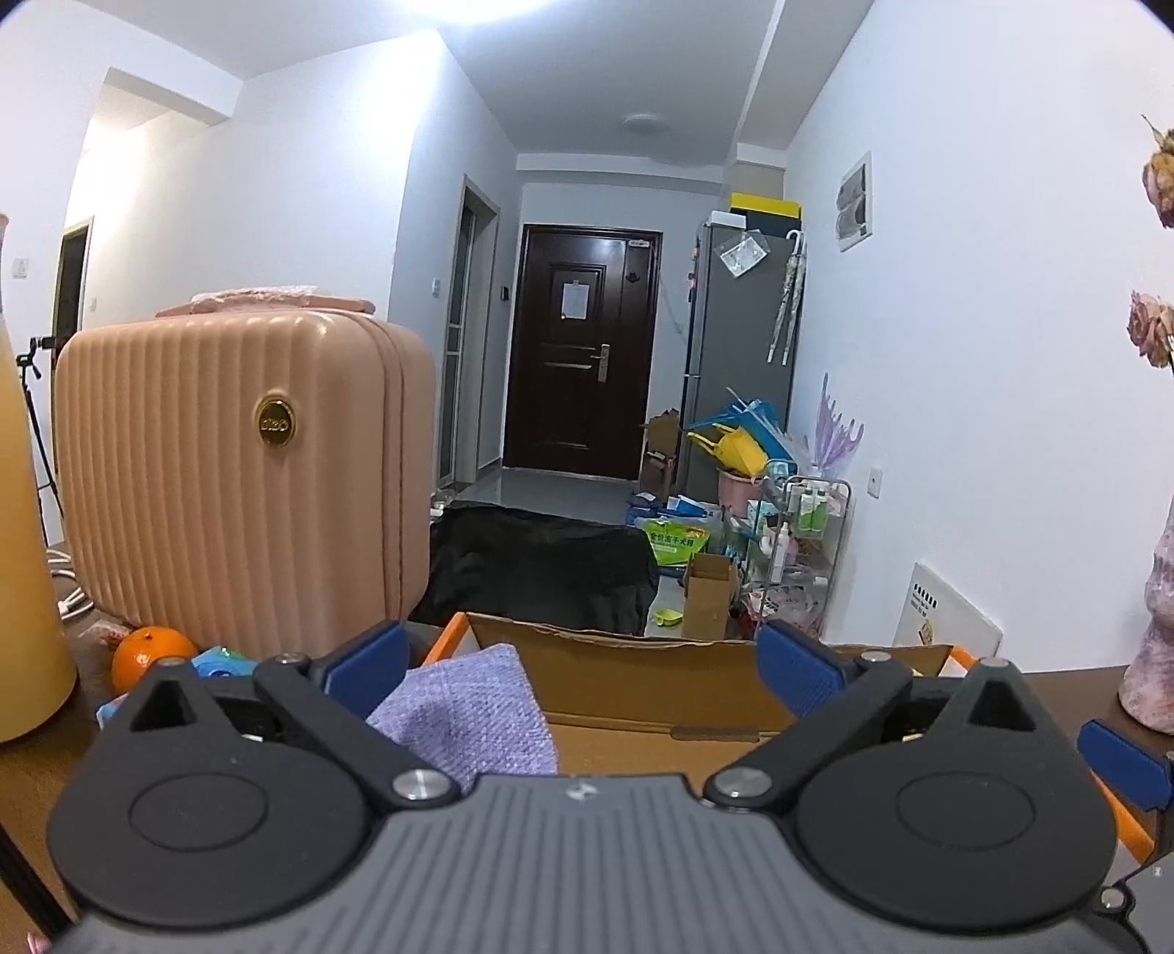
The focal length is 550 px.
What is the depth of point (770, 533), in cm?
193.0
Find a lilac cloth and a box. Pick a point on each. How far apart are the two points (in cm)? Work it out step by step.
Lilac cloth: pixel (470, 717), depth ≈ 15.9 cm
Box: pixel (711, 581), depth ≈ 196.9 cm
Gap in the image plane ≈ 56.7 cm
Depth gap = 196.9 − 15.9 = 181.0 cm
Straight-line distance = √(gap in the image plane² + depth gap²) = √(56.7² + 181.0²) = 189.7 cm
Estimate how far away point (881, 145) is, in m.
1.45
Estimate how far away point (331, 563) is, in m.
0.28
